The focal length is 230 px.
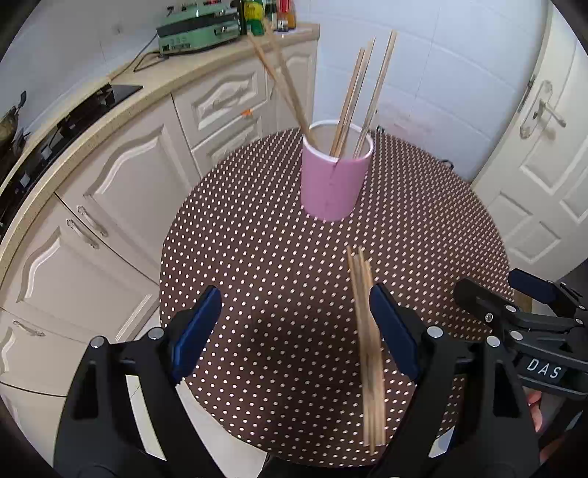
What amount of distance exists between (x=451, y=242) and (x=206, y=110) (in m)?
0.72

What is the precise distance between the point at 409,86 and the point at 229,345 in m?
1.11

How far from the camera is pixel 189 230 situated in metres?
0.29

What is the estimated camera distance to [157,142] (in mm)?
513

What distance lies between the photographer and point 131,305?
0.68 m

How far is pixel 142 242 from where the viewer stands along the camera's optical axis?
0.62 m

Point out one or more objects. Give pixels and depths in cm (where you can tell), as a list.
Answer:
- white door (543, 165)
- round dotted table (257, 257): 27.4 cm
- pink cup (333, 180): 23.8 cm
- green appliance (198, 29)

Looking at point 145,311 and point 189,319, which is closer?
point 189,319

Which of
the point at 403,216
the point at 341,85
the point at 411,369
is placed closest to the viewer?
the point at 411,369

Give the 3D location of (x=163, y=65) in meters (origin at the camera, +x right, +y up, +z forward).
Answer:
(-0.458, 0.565, 0.534)

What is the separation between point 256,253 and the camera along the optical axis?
0.909 feet

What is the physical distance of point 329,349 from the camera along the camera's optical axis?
0.712 feet

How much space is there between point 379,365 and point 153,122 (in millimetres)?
684

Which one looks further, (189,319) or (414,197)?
(414,197)

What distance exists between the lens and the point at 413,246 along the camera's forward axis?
0.28 metres

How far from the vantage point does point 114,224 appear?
0.49m

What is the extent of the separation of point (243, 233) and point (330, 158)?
14.9 cm

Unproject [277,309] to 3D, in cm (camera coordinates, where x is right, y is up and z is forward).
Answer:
(-2.0, -9.0, 24.1)
